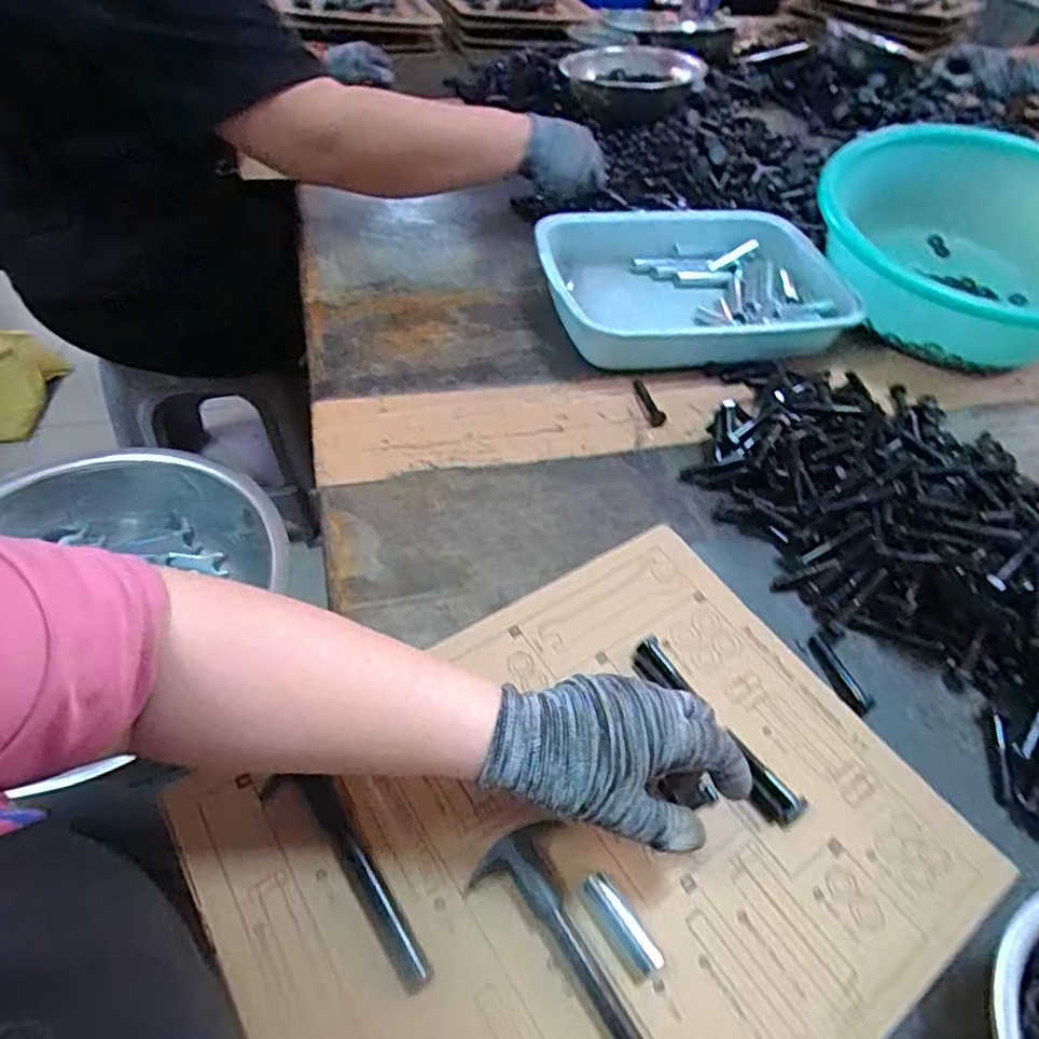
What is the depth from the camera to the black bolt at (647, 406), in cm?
63.9
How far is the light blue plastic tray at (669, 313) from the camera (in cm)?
73.4
